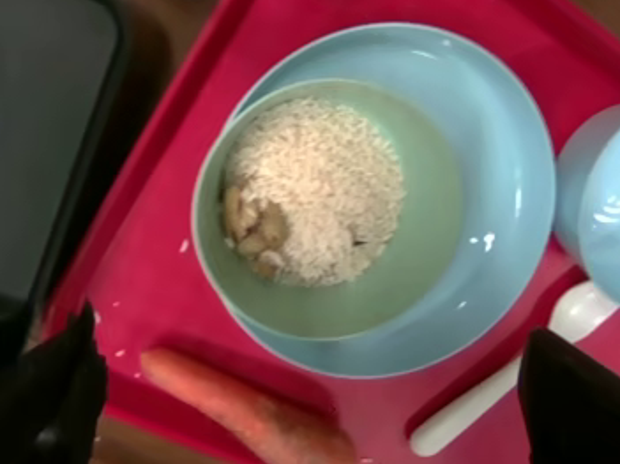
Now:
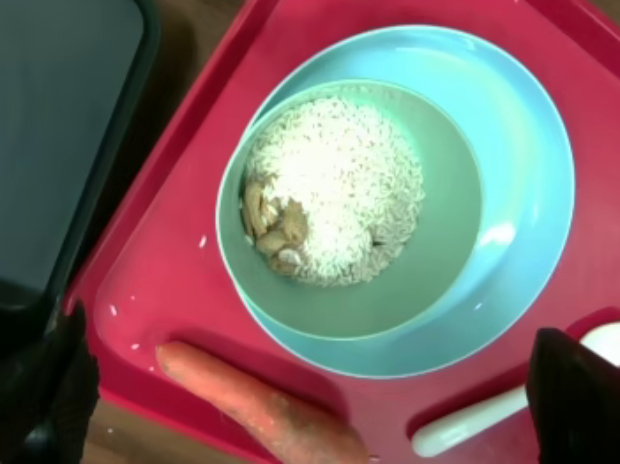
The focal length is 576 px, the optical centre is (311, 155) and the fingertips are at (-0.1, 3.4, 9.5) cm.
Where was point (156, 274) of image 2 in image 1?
[138, 280]
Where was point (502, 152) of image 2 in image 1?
[482, 148]
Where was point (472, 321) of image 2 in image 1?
[457, 320]
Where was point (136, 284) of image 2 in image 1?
[119, 291]
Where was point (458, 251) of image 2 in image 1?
[441, 249]
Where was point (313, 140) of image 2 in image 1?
[290, 141]
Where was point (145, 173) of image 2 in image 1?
[123, 179]
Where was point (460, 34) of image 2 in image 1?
[434, 31]
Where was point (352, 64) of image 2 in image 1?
[327, 63]
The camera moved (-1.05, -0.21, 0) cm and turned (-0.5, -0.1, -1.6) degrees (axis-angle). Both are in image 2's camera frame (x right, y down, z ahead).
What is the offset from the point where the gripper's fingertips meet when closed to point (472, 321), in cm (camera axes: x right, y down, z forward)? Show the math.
Match in image 1: (457, 320)
Lens distortion: small
Without the rotation = (457, 320) rotated by (0.5, 0.1, 1.6) degrees = (453, 319)
Parallax in x = 453 − 472 = -19 px
Pixels from centre = 453 − 311 = 142 px
Depth = (focal length × move right − pixels from centre × move ahead) ÷ parallax = (576 × (-1.05) − 142 × 0) ÷ (-19) = (-604.8 − 0) ÷ (-19) = -604.8 ÷ (-19) = 31.8 cm
Right of the camera = (x − centre x) × depth ÷ focal length = (472 − 311) × 31.8 ÷ 576 = 8.9 cm
Down from the camera = (y − centre y) × depth ÷ focal length = (321 − 155) × 31.8 ÷ 576 = 9.2 cm
Offset = (right, down, depth) − fingertips = (8.9, 9.2, 31.8) − (-0.1, 3.4, 9.5) = (9.0, 5.8, 22.3) cm
Would the fingertips close on that exact spot? no
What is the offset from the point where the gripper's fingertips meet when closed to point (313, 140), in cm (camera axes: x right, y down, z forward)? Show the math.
Match in image 1: (290, 141)
Lens distortion: small
Without the rotation = (290, 141) rotated by (0.5, 0.1, 1.6) degrees = (291, 135)
Parallax in x = 291 − 313 = -22 px
Pixels from centre = 291 − 311 = -20 px
Depth = (focal length × move right − pixels from centre × move ahead) ÷ parallax = (576 × (-1.05) − (-20) × 0) ÷ (-22) = (-604.8 − 0) ÷ (-22) = -604.8 ÷ (-22) = 27.5 cm
Right of the camera = (x − centre x) × depth ÷ focal length = (313 − 311) × 27.5 ÷ 576 = 0.1 cm
Down from the camera = (y − centre y) × depth ÷ focal length = (140 − 155) × 27.5 ÷ 576 = -0.7 cm
Offset = (right, down, depth) − fingertips = (0.1, -0.7, 27.5) − (-0.1, 3.4, 9.5) = (0.2, -4.1, 18.0) cm
Would the fingertips close on that exact spot? no
